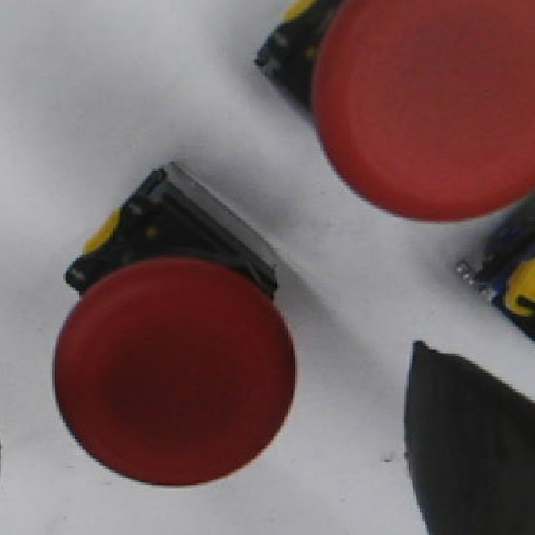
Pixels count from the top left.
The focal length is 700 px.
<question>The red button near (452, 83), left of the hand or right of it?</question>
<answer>right</answer>
